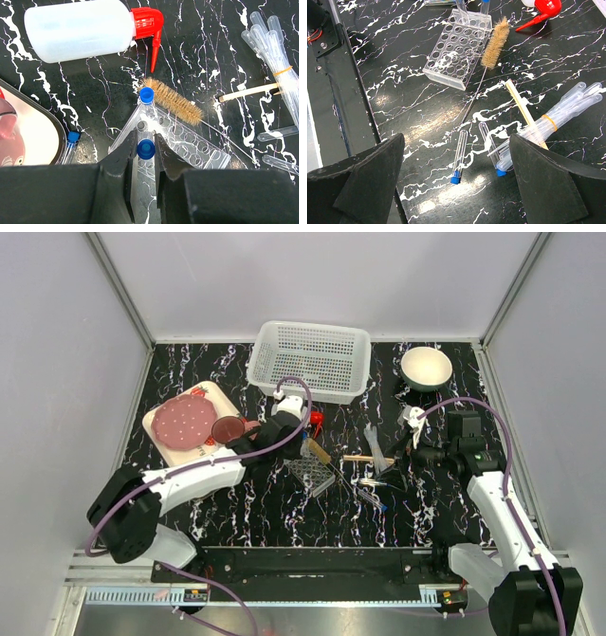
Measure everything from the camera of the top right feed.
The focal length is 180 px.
Relative to the camera, the loose tube near [459, 156] sits at a depth of 29.7 centimeters.
Measured left/right from the fingertips, the loose tube near [459, 156] sits 0.3 centimeters to the right.
